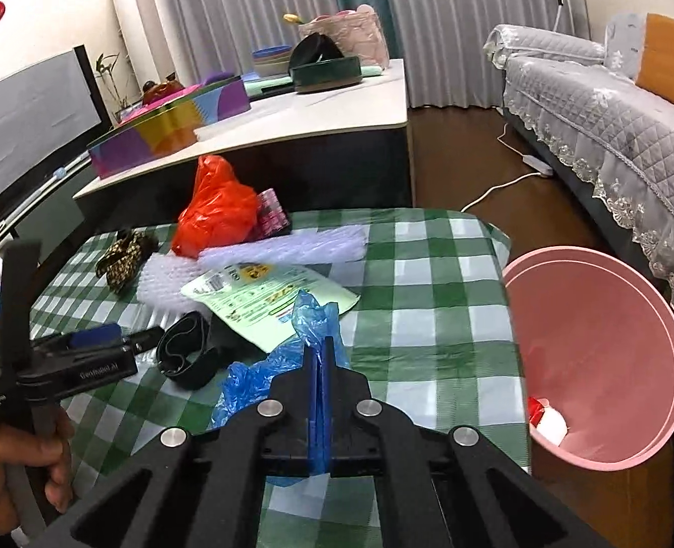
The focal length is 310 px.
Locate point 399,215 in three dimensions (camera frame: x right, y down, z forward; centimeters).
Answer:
(6.7, -6.3, 32.3)

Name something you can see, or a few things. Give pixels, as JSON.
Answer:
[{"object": "pink bin", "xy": [621, 295]}, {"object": "crumpled blue plastic bag", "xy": [268, 376]}]

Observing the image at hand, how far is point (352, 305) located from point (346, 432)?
167 millimetres

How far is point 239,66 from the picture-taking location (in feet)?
5.893

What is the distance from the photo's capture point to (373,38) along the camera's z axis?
643 millimetres

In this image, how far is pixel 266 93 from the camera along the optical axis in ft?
2.023

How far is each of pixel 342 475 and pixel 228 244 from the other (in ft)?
0.788

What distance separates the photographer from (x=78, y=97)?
1.000 metres

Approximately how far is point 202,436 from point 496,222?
89.1cm

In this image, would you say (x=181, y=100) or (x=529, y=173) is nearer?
(x=181, y=100)

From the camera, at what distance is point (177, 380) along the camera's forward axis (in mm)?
196

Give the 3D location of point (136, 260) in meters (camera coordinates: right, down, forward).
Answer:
(-0.264, -0.018, 0.347)

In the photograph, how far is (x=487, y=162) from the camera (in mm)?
1098

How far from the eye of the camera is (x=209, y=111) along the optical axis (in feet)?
1.352

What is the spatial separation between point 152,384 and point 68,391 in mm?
94

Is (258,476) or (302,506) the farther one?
(302,506)

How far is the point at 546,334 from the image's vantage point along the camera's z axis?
1.121ft

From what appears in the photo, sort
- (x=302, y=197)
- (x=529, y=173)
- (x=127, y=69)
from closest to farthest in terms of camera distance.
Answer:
(x=302, y=197)
(x=529, y=173)
(x=127, y=69)
